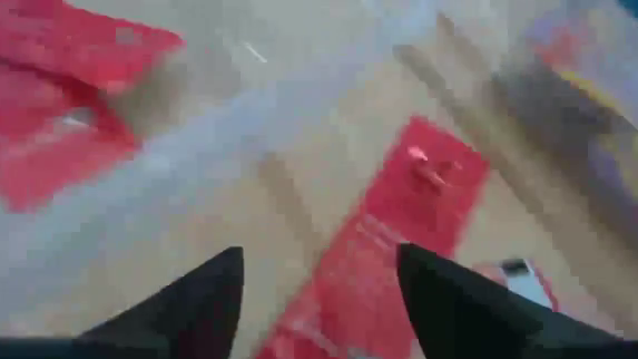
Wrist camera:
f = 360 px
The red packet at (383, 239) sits 1.7 in from the gripper's fingertips.
